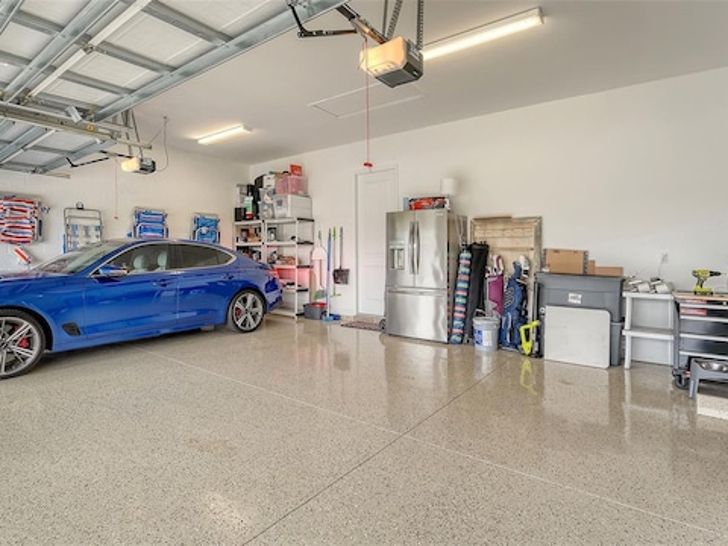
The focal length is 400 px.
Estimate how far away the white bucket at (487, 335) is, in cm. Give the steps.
Edge pixels: (486, 316), (486, 350)
Physical span ≈ 39.6 cm
Apparent span = 350 - 316 = 34 px
Distance = focal length · physical span / apparent span = 400 · 39.6 / 34 = 465.9 cm
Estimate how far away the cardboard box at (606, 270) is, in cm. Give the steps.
Edge pixels: (593, 271), (623, 271)
Physical span ≈ 32.4 cm
Apparent span = 623 - 593 = 30 px
Distance = focal length · physical span / apparent span = 400 · 32.4 / 30 = 432.0 cm
